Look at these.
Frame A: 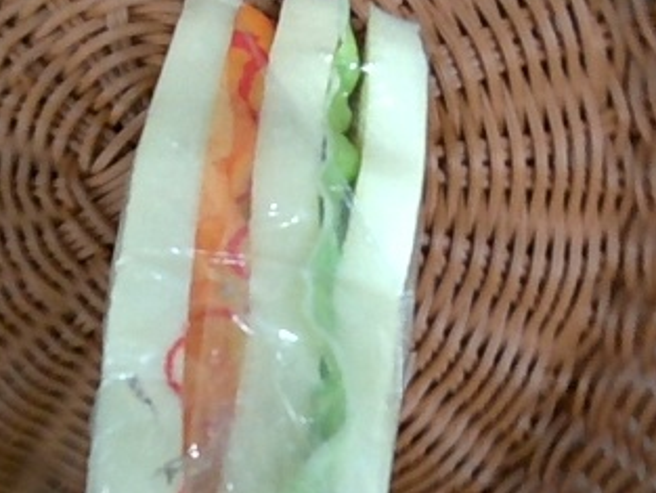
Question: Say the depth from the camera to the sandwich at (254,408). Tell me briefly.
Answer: Approximately 120 mm.

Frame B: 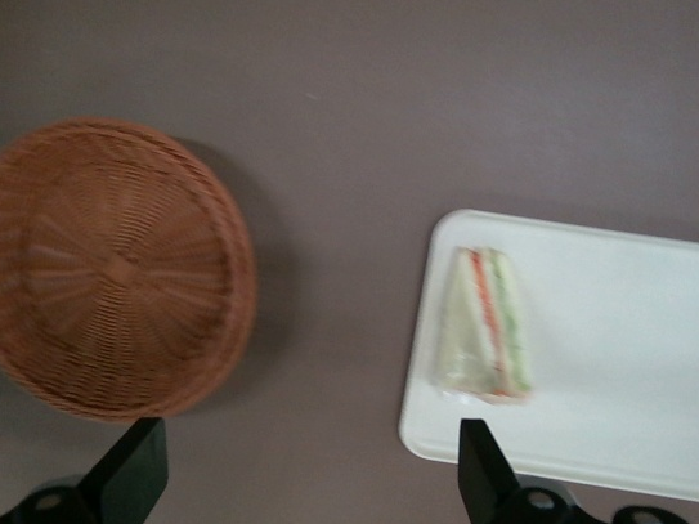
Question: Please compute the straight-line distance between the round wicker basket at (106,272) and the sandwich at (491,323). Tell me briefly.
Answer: About 393 mm apart.

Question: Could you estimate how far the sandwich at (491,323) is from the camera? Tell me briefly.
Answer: Close to 496 mm.

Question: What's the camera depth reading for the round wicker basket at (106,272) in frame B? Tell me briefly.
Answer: The depth is 510 mm.

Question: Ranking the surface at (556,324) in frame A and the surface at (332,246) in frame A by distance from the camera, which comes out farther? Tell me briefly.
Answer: the surface at (556,324) in frame A

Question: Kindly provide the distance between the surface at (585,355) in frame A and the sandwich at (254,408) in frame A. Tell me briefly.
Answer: I'd say 109 mm.

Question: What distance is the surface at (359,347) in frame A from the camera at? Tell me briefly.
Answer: I'd estimate 127 mm.

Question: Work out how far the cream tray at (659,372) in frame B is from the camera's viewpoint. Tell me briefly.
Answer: Approximately 499 mm.

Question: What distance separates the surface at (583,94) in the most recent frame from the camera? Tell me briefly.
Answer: Its depth is about 462 mm.

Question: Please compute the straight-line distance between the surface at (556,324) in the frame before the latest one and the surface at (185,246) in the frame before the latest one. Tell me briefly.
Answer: Somewhere around 107 mm.

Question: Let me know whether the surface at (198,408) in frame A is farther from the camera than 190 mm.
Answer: No.

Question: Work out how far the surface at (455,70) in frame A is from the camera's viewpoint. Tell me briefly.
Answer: Approximately 188 mm.

